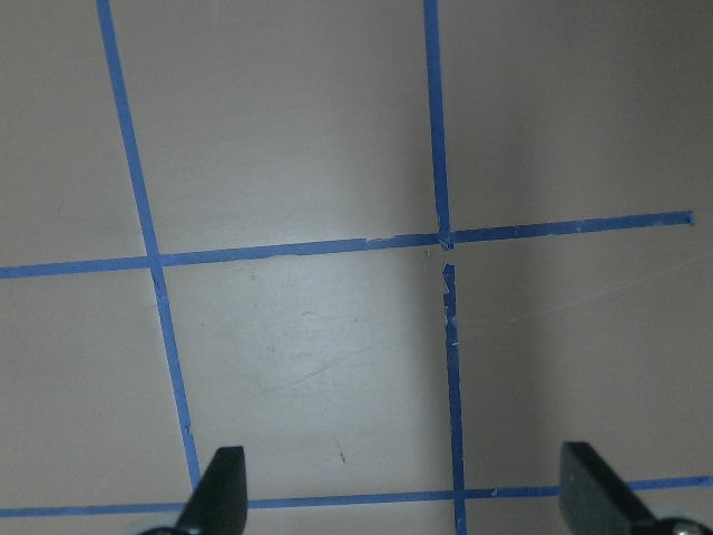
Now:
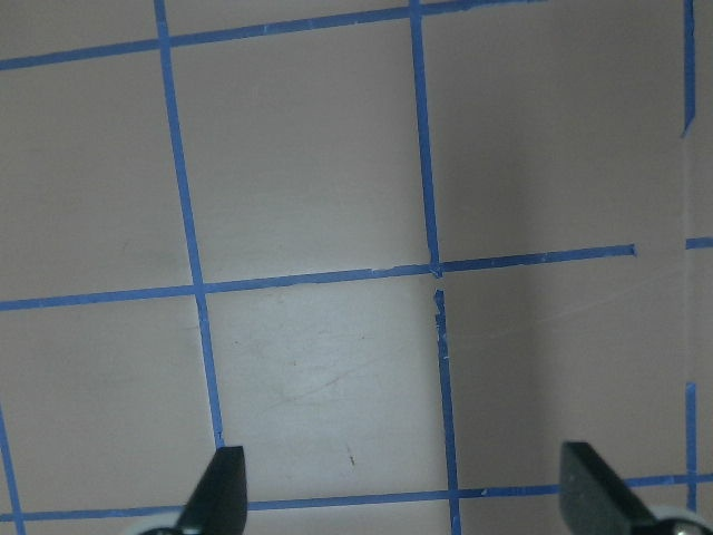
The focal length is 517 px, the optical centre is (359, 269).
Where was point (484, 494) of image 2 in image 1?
[494, 494]
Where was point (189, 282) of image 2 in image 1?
[143, 253]
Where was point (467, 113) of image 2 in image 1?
[491, 38]
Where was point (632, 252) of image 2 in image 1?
[688, 220]
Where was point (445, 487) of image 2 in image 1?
[449, 487]
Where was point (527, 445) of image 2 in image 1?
[546, 442]
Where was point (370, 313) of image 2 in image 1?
[364, 292]
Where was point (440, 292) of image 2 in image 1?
[450, 267]
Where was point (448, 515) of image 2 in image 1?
[452, 516]
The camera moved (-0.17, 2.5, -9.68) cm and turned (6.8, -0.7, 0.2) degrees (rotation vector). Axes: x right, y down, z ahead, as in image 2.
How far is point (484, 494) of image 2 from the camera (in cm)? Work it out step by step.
In image 1: (494, 494)
Lens distortion: small
Without the rotation = (494, 494) rotated by (-6.8, 0.7, -0.2) degrees = (510, 572)
Parallax in y = 572 − 494 = 78 px
Pixels from centre = 572 − 269 = 303 px
Depth = (focal length × move down − pixels from centre × move ahead) ÷ parallax = (517 × 2.5 − 303 × (-9.68)) ÷ 78 = (1292.5 − (-2933.04)) ÷ 78 = 4225.54 ÷ 78 = 54.2 cm
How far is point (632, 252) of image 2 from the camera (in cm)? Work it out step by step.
In image 1: (688, 220)
Lens distortion: small
Without the rotation = (688, 220) rotated by (-6.8, 0.7, -0.2) degrees = (695, 280)
Parallax in x = 695 − 632 = 63 px
Pixels from centre = 695 − 359 = 336 px
Depth = (focal length × move right − pixels from centre × move ahead) ÷ parallax = (517 × (-0.17) − 336 × (-9.68)) ÷ 63 = (-87.89 − (-3252.48)) ÷ 63 = 3164.59 ÷ 63 = 50.2 cm
